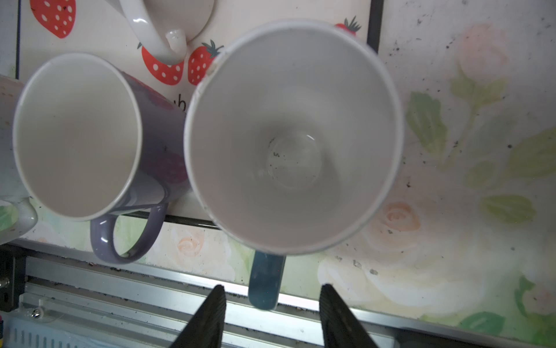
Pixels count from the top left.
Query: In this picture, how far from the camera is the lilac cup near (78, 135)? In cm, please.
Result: Estimated at 14 cm.
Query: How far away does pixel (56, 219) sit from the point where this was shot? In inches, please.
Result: Roughly 9 in.
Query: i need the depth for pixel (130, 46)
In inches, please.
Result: About 8 in.
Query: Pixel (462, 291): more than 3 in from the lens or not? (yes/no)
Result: yes
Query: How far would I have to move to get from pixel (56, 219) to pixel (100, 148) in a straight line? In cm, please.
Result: Close to 15 cm.
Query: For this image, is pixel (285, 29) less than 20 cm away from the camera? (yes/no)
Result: yes
